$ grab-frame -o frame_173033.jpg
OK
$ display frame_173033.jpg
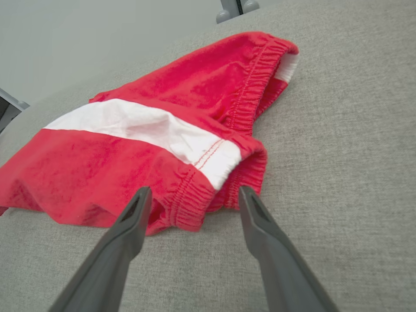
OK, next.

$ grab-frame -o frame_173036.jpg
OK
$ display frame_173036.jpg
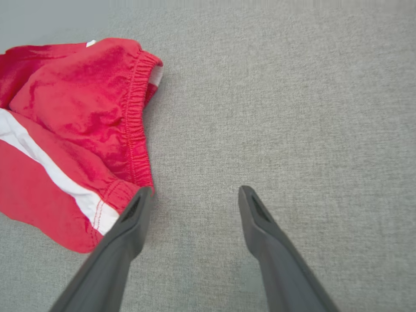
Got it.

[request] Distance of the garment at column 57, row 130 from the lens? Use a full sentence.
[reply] Relative to the camera, the garment at column 57, row 130 sits at a depth of 190 mm.
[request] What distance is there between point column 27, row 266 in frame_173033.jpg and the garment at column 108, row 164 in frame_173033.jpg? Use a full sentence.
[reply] The 3D distance between point column 27, row 266 in frame_173033.jpg and the garment at column 108, row 164 in frame_173033.jpg comes to 142 mm.
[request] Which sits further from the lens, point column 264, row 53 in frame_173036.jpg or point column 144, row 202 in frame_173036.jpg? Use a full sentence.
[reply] Comparing how far point column 144, row 202 in frame_173036.jpg and point column 264, row 53 in frame_173036.jpg are from the camera, the farther is point column 264, row 53 in frame_173036.jpg.
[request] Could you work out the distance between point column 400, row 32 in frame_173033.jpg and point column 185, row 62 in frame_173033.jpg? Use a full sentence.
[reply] The distance of point column 400, row 32 in frame_173033.jpg from point column 185, row 62 in frame_173033.jpg is about 169 mm.
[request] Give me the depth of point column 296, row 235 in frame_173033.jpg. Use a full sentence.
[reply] Point column 296, row 235 in frame_173033.jpg has a depth from the camera of 121 mm.
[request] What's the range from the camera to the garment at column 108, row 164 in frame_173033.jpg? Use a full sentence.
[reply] Judging by eye, the garment at column 108, row 164 in frame_173033.jpg is 169 mm from the camera.
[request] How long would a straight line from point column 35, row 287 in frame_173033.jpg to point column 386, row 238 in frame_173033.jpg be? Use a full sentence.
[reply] The vector from point column 35, row 287 in frame_173033.jpg to point column 386, row 238 in frame_173033.jpg has a length of 268 mm.
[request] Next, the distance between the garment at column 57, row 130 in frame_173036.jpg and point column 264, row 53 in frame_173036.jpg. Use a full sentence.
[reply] The Euclidean distance from the garment at column 57, row 130 in frame_173036.jpg to point column 264, row 53 in frame_173036.jpg measures 203 mm.
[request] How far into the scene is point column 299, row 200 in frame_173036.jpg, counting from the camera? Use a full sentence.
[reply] The camera sees point column 299, row 200 in frame_173036.jpg at a depth of 144 mm.
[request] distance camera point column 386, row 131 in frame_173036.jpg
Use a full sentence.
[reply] The photo places point column 386, row 131 in frame_173036.jpg at a depth of 148 mm.
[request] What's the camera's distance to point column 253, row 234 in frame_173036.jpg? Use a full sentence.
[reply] Point column 253, row 234 in frame_173036.jpg sits 83 mm from the camera.
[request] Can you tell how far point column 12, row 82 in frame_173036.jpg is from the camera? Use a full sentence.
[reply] The range from the camera to point column 12, row 82 in frame_173036.jpg is 253 mm.
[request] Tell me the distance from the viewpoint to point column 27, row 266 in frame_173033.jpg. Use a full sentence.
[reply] From where the picture was taken, point column 27, row 266 in frame_173033.jpg is about 186 mm away.
